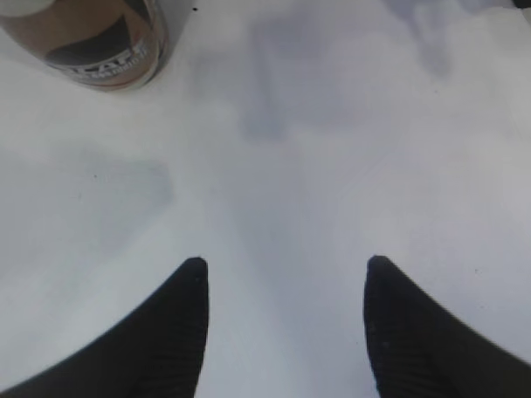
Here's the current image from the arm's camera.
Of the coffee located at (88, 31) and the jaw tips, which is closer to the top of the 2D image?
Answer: the coffee located at (88, 31)
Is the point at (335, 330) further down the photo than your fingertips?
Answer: yep
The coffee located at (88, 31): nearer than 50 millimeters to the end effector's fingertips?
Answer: nope
